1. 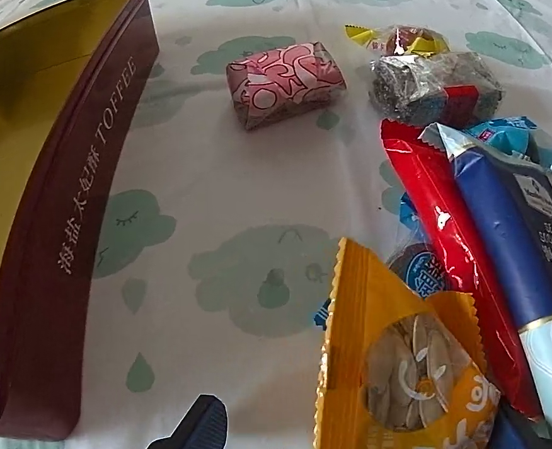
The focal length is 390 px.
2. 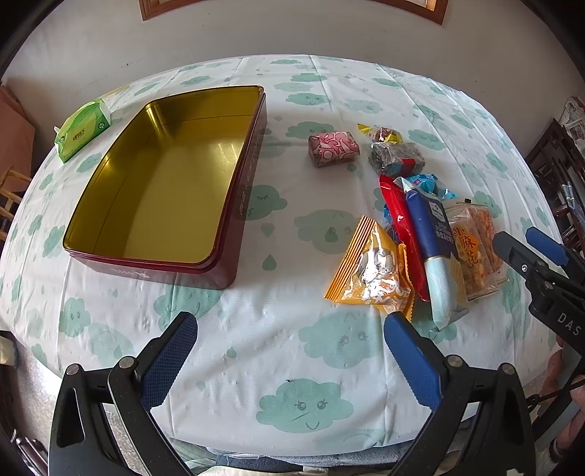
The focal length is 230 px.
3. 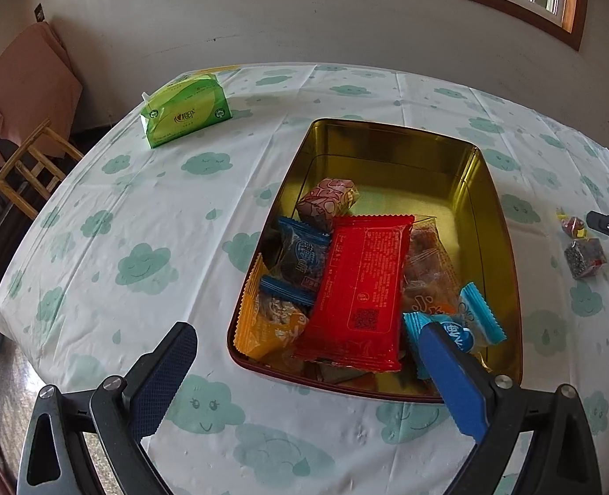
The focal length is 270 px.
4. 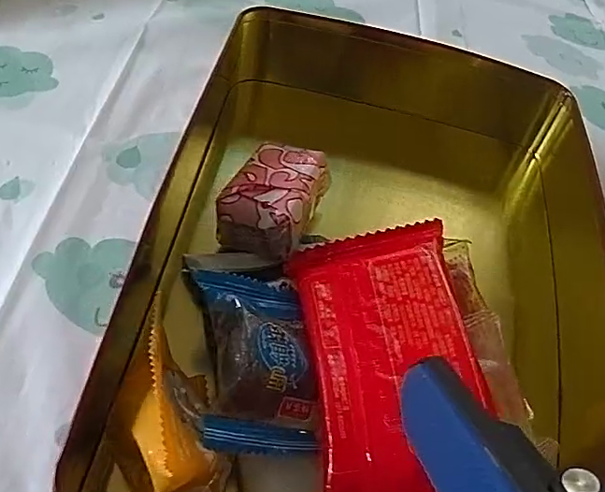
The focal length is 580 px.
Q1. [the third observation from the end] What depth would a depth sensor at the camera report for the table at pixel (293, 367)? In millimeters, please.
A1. About 148 mm

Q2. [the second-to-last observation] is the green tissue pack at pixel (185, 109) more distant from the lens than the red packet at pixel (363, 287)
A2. Yes

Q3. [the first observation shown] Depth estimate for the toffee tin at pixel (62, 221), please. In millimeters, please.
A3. About 126 mm

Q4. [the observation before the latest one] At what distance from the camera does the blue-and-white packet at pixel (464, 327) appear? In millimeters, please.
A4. About 132 mm

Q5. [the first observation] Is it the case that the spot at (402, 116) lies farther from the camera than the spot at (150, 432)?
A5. Yes

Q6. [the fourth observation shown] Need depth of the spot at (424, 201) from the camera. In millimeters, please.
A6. About 274 mm

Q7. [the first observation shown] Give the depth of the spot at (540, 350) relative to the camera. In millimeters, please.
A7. About 82 mm

